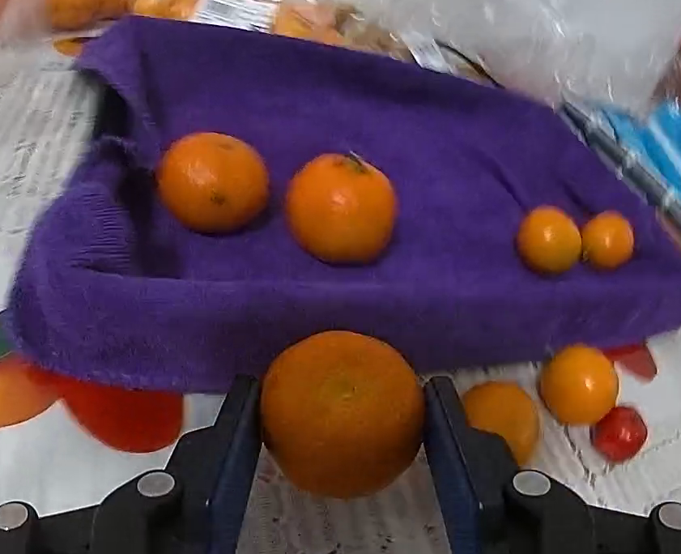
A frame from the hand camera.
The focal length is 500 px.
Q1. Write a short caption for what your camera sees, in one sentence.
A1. A gripper holds a round orange fruit in front of a purple cloth with more orange fruits on it.

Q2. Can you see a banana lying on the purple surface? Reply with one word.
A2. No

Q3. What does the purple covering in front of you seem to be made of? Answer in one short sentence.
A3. It seems to be made of soft, towel-like fabric.

Q4. What depth does the camera see the purple towel-lined tray at (431, 138) at?
A4. 0.316 m

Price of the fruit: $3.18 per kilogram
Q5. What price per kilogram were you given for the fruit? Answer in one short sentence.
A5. The fruit costs $3.18 per kilogram.

